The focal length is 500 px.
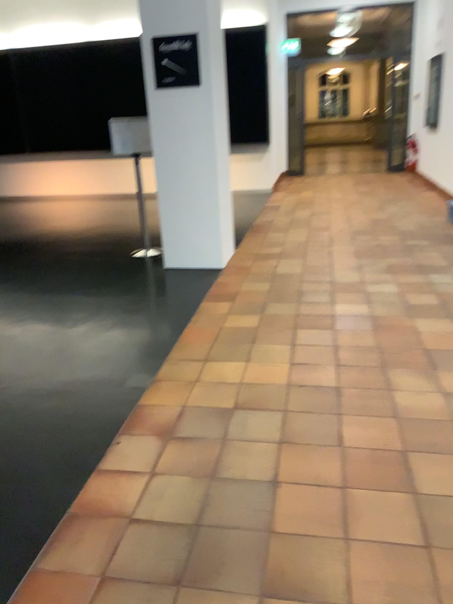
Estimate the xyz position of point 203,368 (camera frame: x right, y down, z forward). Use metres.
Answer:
(-0.13, 0.37, 2.80)

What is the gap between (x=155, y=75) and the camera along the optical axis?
4245mm

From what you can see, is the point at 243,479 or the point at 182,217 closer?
the point at 243,479

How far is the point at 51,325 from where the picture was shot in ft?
11.5

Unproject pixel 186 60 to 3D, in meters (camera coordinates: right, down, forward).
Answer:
(-0.33, -2.00, 4.15)

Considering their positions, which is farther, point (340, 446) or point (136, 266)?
point (136, 266)

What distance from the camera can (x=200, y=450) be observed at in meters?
2.11

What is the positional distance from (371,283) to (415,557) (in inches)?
102

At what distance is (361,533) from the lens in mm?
1639

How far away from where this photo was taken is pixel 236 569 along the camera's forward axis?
1548 millimetres

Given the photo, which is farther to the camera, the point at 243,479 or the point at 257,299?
the point at 257,299

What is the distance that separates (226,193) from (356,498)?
131 inches

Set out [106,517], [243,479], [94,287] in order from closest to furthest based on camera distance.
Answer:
[106,517]
[243,479]
[94,287]

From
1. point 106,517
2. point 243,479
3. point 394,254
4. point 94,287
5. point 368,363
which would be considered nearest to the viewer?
point 106,517

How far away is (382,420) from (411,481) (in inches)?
15.7

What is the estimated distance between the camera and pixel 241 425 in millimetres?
2271

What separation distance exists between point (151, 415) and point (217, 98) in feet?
9.60

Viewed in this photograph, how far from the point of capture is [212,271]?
450 centimetres

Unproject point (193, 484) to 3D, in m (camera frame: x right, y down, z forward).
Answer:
(-0.12, 0.69, 1.91)

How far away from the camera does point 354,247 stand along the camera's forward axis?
4.86 meters

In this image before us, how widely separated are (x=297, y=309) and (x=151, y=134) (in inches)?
83.7

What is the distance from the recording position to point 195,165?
4.45m

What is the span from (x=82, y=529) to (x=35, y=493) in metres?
0.30
